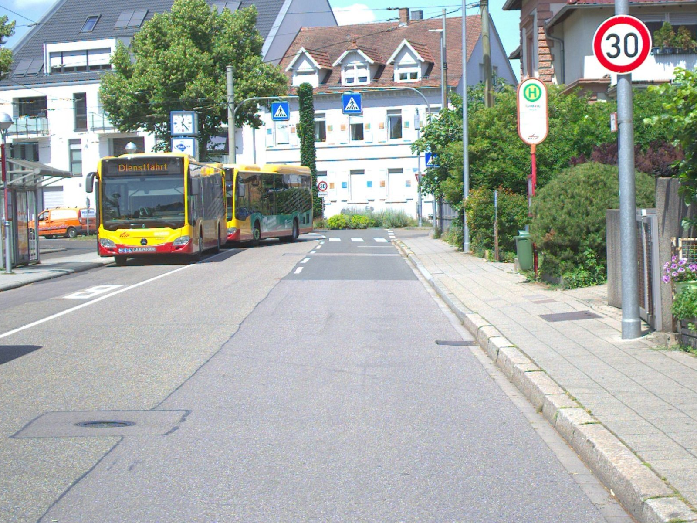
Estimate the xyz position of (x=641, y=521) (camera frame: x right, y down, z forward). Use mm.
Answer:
(1524, 1344, 7757)

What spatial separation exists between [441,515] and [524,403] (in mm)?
4817

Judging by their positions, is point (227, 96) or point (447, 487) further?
point (227, 96)

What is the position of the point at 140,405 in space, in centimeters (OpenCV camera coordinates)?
(-167, 116, 1207)

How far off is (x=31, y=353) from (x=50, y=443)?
21.8 feet

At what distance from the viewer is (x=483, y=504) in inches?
319

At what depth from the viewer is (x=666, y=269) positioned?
615 inches

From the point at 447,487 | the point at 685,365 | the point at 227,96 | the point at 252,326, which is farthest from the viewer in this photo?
the point at 227,96

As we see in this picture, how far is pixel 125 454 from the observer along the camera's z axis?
31.6 feet

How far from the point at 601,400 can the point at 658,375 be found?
1465 millimetres

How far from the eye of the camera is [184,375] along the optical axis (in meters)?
14.4

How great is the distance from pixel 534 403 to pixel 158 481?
4596 mm

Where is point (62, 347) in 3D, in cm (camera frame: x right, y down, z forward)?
(-331, 98, 1730)

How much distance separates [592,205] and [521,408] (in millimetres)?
12784

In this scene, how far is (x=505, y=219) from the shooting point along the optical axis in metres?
38.2

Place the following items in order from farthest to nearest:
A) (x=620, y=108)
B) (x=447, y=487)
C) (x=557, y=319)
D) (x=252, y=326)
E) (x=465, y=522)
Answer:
1. (x=620, y=108)
2. (x=252, y=326)
3. (x=557, y=319)
4. (x=447, y=487)
5. (x=465, y=522)

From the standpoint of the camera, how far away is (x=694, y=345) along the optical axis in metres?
14.3

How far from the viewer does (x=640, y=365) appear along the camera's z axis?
13630mm

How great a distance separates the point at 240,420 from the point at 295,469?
2.04 metres

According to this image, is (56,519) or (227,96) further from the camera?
(227,96)

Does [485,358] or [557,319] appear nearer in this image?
[485,358]

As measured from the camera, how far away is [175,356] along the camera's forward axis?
16.2 metres

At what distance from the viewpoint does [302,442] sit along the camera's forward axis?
33.4ft
